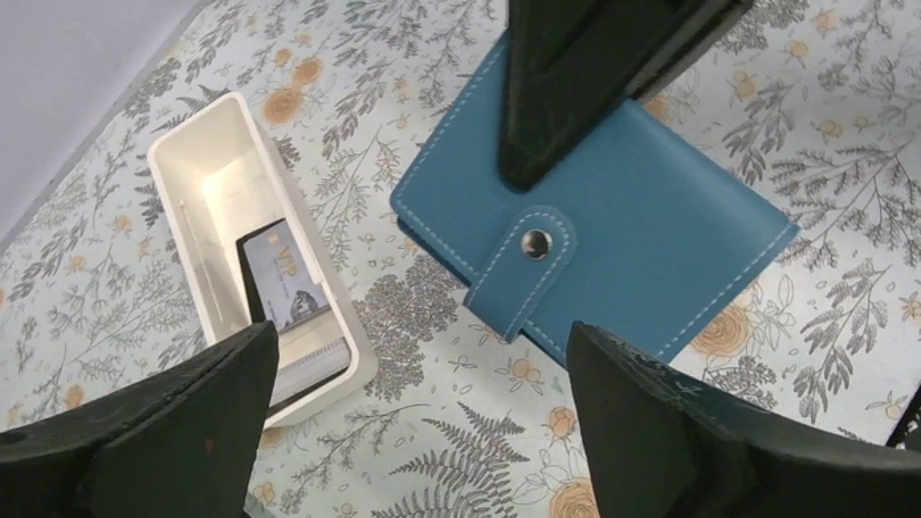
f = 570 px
If the camera turned toward the silver VIP card near (x=293, y=300) and badly overshot, from which edge of the view would the silver VIP card near (x=293, y=300) leave, left or right?
a. right
b. left
a.
Should the operator aim the camera further left or right to push the silver VIP card near (x=293, y=300) out of the frame sooner?
a. right
b. left
a.
Would a small pan to the right move the white tray near (x=227, y=187) closer to the edge of the picture?
a. yes
b. no
a.
